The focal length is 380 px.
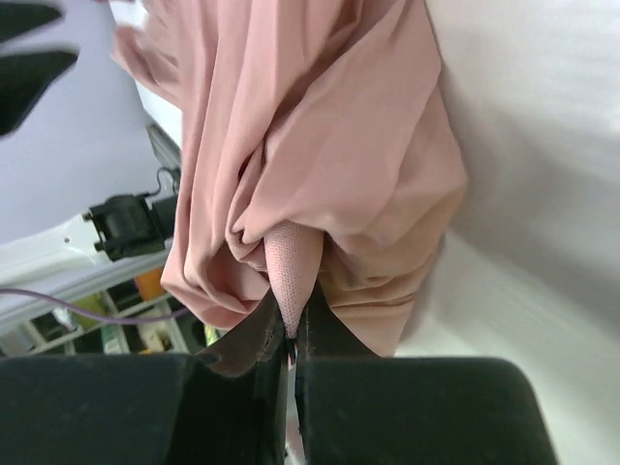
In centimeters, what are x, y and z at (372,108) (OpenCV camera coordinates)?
(1.9, -4.0, 12.2)

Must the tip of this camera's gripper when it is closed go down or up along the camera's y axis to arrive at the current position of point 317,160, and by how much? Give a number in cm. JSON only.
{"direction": "up", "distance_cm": 4.3}

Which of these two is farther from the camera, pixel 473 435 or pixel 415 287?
pixel 415 287

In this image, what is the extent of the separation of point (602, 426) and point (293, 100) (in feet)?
0.489

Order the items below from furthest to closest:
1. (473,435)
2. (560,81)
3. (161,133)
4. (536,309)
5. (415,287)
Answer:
(161,133) → (415,287) → (536,309) → (560,81) → (473,435)

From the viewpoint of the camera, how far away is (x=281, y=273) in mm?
116

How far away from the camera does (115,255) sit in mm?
529

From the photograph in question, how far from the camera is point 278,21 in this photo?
0.119 meters

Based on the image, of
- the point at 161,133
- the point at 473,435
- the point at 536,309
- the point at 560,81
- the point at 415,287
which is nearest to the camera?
the point at 473,435

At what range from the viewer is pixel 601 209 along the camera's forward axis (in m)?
0.100

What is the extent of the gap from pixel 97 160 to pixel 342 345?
32.95 inches

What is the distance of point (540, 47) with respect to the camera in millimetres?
98

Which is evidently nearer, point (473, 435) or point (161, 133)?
point (473, 435)

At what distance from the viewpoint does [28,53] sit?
0.623 ft

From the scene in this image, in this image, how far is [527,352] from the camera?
0.140 meters

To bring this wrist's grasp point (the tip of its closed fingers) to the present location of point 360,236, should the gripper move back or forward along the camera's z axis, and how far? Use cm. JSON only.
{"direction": "back", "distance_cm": 2.4}

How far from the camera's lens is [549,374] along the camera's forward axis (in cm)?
13.6

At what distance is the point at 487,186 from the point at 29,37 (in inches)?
30.96

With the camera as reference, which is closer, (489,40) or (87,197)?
(489,40)

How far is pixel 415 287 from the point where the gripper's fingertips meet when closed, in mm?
49

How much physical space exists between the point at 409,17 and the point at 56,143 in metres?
0.794

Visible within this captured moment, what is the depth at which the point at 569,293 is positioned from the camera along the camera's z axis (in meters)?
0.117

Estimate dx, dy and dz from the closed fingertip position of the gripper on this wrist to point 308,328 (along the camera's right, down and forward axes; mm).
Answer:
(4, 3, -58)

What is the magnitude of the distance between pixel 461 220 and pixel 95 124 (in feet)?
2.590

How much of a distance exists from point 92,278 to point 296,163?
827 millimetres

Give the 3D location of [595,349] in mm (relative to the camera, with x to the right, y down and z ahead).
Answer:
(87, 35, 117)

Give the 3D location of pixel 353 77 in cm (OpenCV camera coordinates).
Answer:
(1.3, -5.0, 12.1)
